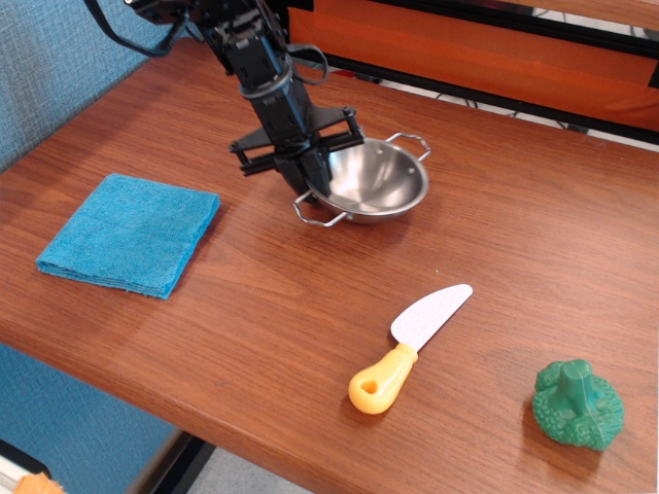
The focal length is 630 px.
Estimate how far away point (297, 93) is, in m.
0.453
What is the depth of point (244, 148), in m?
0.475
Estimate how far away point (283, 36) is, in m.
0.434
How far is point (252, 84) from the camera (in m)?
0.429
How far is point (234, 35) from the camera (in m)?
0.422
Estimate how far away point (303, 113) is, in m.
0.457
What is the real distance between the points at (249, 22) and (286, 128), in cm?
7.6
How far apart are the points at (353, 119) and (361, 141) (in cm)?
1.9
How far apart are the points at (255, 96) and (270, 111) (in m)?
0.021
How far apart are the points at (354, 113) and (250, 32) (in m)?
0.092
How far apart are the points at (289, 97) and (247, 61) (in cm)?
3.9
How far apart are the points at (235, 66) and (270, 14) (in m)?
0.041
